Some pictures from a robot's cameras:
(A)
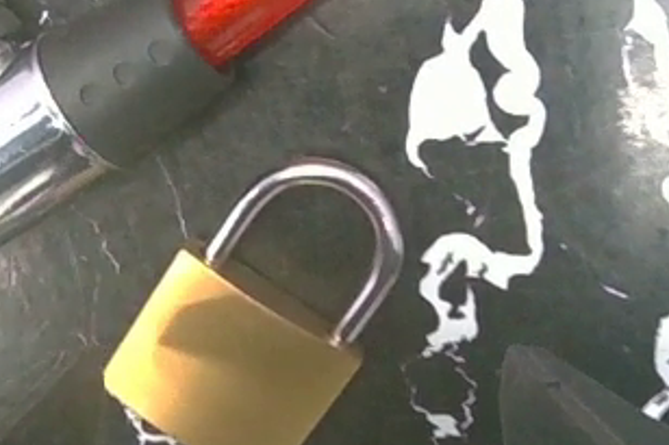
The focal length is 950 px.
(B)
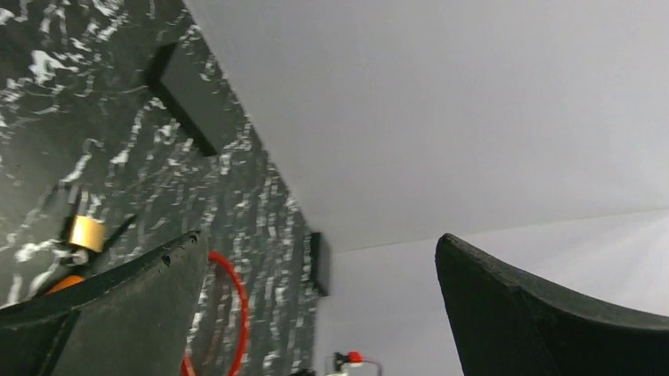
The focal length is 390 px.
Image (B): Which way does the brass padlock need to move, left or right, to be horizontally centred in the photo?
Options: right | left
right
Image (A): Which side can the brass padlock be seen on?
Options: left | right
left
